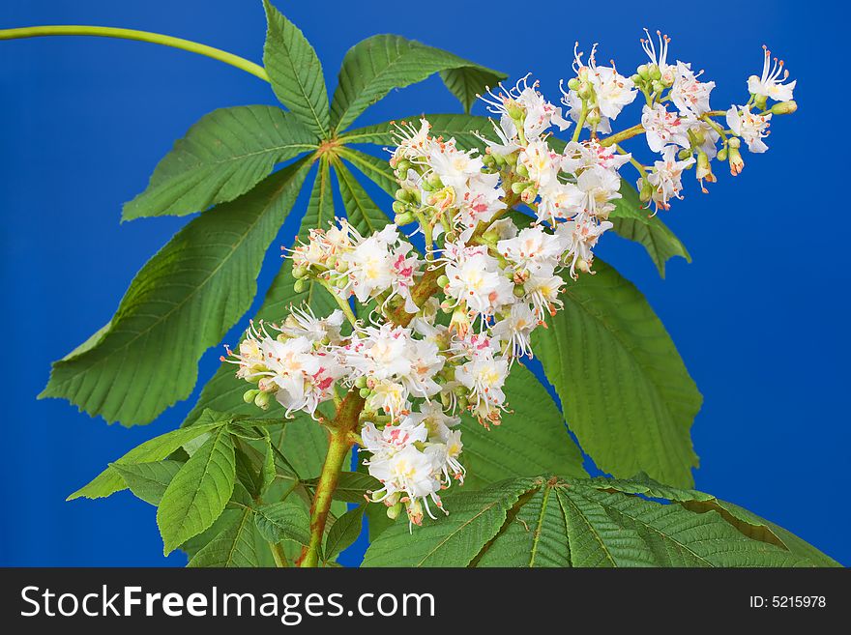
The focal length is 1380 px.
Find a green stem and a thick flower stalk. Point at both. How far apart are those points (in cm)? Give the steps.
Green stem: at (332, 475), depth ≈ 47.6 cm
Thick flower stalk: at (484, 262), depth ≈ 44.8 cm
Gap in the image plane ≈ 8.9 cm
Depth gap = 47.6 - 44.8 = 2.8 cm
Distance = √(gap in the image plane² + depth gap²) = √(8.9² + 2.8²) = 9.3 cm
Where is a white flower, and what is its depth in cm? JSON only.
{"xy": [524, 110], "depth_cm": 47.9}
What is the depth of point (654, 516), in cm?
49.1
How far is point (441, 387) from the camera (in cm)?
47.0
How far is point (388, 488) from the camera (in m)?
0.458
